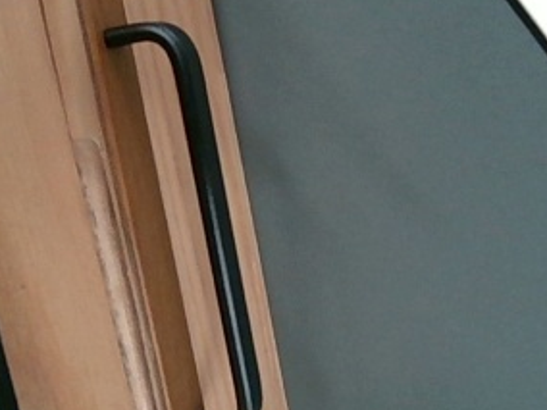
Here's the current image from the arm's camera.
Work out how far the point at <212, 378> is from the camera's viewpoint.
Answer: 328 mm
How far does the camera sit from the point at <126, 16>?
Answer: 287 mm
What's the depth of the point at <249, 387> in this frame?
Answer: 289 mm
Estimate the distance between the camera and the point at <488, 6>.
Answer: 351 mm
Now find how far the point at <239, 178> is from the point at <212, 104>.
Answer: 46 mm
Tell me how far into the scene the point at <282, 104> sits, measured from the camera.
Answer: 390 mm
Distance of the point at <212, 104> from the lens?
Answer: 375 mm
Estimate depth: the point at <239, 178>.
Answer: 400 mm
